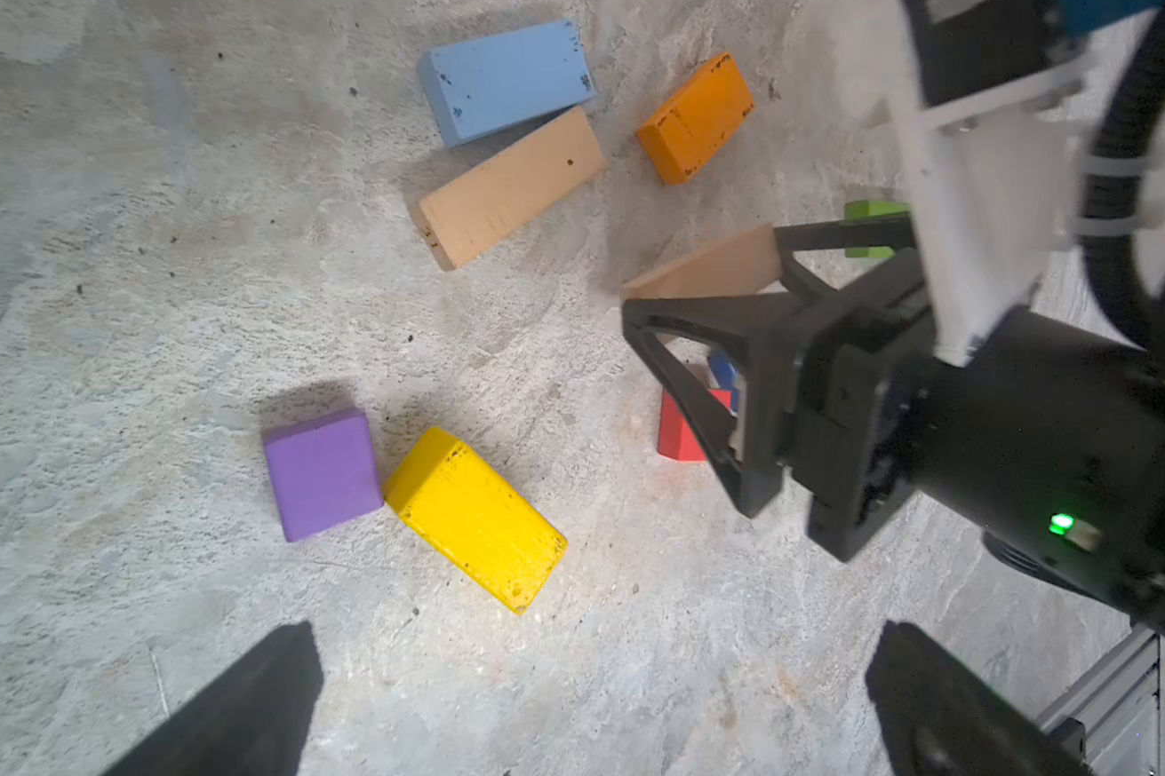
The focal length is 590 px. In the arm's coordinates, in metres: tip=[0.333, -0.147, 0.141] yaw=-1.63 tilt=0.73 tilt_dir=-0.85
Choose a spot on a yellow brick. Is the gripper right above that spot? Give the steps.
Yellow brick: pixel (457, 502)
Spot straight below the gripper: (398, 498)
Offset right in the image ~ 0.017 m
Offset up in the image ~ -0.003 m
Image right, in the arm's axes = (cos(yaw), sin(yaw)) = (cos(-1.63), sin(-1.63)) = (-0.059, -0.998)
Image up, in the arm's axes = (-sin(yaw), cos(yaw)) = (0.998, -0.059)
Move = offset right * image right + offset up * image up = 0.017 * (-0.059, -0.998) + (-0.003) * (0.998, -0.059) = (-0.004, -0.017) m
New position = tip + move = (0.333, -0.147) + (-0.004, -0.017) = (0.329, -0.164) m
Length of the move = sqrt((-0.004)**2 + (-0.017)**2) = 0.017 m
Lined up (within 0.02 m)? 0.017 < 0.02, so yes
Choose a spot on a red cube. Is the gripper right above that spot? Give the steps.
Red cube: pixel (675, 447)
Spot straight below the gripper: (398, 498)
Offset right in the image ~ 0.123 m
Offset up in the image ~ 0.000 m
Image right, in the arm's axes = (cos(yaw), sin(yaw)) = (cos(-1.63), sin(-1.63)) = (-0.059, -0.998)
Image up, in the arm's axes = (-sin(yaw), cos(yaw)) = (0.998, -0.059)
Move = offset right * image right + offset up * image up = 0.123 * (-0.059, -0.998) + 0.000 * (0.998, -0.059) = (-0.007, -0.123) m
New position = tip + move = (0.333, -0.147) + (-0.007, -0.123) = (0.326, -0.270) m
Length of the move = sqrt((-0.007)**2 + (-0.123)**2) = 0.123 m
Lined up (within 0.02 m)? 0.123 >= 0.02, so no
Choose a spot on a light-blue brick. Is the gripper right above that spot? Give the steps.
Light-blue brick: pixel (498, 81)
Spot straight below the gripper: (398, 498)
Offset right in the image ~ 0.034 m
Offset up in the image ~ 0.131 m
Image right, in the arm's axes = (cos(yaw), sin(yaw)) = (cos(-1.63), sin(-1.63)) = (-0.059, -0.998)
Image up, in the arm's axes = (-sin(yaw), cos(yaw)) = (0.998, -0.059)
Move = offset right * image right + offset up * image up = 0.034 * (-0.059, -0.998) + 0.131 * (0.998, -0.059) = (0.129, -0.042) m
New position = tip + move = (0.333, -0.147) + (0.129, -0.042) = (0.462, -0.189) m
Length of the move = sqrt(0.129**2 + (-0.042)**2) = 0.136 m
Lined up (within 0.02 m)? 0.136 >= 0.02, so no
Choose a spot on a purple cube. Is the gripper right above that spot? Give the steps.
Purple cube: pixel (320, 454)
Spot straight below the gripper: (398, 498)
Offset right in the image ~ -0.021 m
Offset up in the image ~ 0.014 m
Image right, in the arm's axes = (cos(yaw), sin(yaw)) = (cos(-1.63), sin(-1.63)) = (-0.059, -0.998)
Image up, in the arm's axes = (-sin(yaw), cos(yaw)) = (0.998, -0.059)
Move = offset right * image right + offset up * image up = -0.021 * (-0.059, -0.998) + 0.014 * (0.998, -0.059) = (0.015, 0.020) m
New position = tip + move = (0.333, -0.147) + (0.015, 0.020) = (0.348, -0.127) m
Length of the move = sqrt(0.015**2 + 0.020**2) = 0.025 m
Lined up (within 0.02 m)? 0.025 >= 0.02, so no
